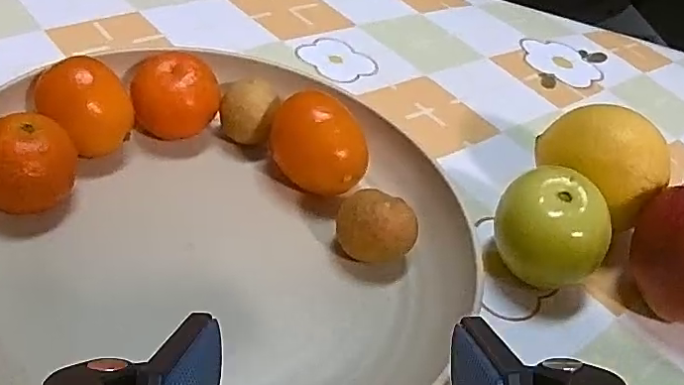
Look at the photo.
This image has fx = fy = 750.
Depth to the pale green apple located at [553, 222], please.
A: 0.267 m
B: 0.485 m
A
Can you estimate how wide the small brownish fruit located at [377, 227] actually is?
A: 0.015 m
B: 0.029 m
B
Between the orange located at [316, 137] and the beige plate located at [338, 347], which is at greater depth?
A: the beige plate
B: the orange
B
